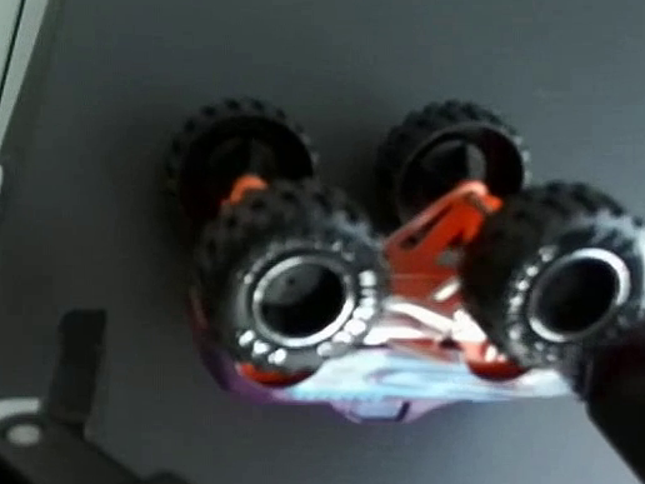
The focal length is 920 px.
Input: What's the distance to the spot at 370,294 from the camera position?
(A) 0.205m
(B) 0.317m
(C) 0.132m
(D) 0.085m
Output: C
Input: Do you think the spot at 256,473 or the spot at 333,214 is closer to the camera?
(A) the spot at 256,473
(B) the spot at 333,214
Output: B
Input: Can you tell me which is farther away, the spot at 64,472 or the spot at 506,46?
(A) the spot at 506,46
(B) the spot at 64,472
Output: A
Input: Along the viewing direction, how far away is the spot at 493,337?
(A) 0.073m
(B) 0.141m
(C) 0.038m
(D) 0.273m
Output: B
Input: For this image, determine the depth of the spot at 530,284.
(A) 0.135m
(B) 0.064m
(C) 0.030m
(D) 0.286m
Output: A
